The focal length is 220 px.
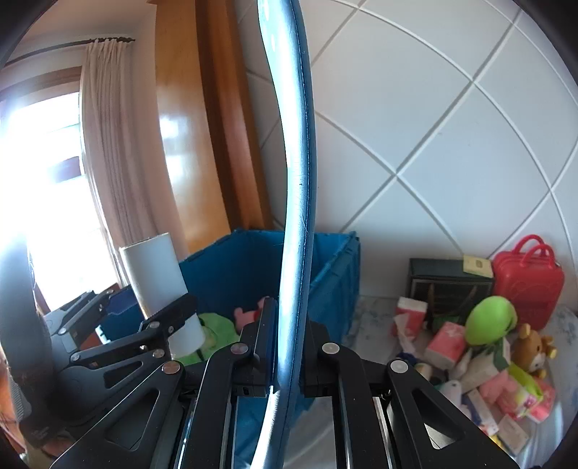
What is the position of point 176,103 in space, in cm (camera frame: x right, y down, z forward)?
(-41.7, -55.2, 65.5)

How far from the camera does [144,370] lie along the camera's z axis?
7.9 centimetres

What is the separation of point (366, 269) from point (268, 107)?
66.4cm

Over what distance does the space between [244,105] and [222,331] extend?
66.8 centimetres

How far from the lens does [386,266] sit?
2.295 feet

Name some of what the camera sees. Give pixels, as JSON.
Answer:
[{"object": "blue boomerang", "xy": [294, 202]}, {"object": "bear", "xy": [533, 348]}, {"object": "green alien toy", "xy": [489, 319]}, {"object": "red case", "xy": [527, 284]}]

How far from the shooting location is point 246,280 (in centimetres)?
75.2

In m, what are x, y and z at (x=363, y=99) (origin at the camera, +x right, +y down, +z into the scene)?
(0.231, -0.433, 0.519)

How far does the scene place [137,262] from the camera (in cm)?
13.9

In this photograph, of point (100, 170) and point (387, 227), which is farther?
point (100, 170)

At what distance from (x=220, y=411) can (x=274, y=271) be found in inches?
27.49

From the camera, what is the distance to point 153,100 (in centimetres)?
97.2

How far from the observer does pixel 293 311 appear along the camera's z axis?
0.254 ft

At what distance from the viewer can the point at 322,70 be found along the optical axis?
0.530m

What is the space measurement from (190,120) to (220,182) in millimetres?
270

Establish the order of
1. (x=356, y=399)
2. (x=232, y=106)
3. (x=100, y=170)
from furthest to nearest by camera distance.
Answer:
(x=100, y=170) → (x=232, y=106) → (x=356, y=399)

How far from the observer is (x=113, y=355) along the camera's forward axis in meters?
0.090

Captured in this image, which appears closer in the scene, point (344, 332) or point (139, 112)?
point (344, 332)
